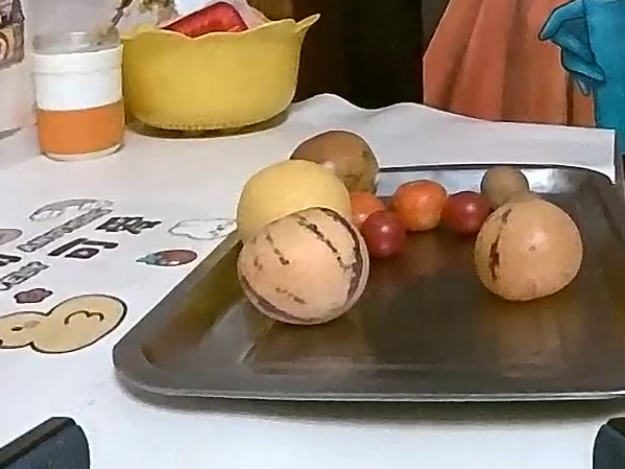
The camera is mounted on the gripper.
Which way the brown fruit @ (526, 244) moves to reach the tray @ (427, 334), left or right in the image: left.
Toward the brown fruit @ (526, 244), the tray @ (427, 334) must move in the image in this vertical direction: up.
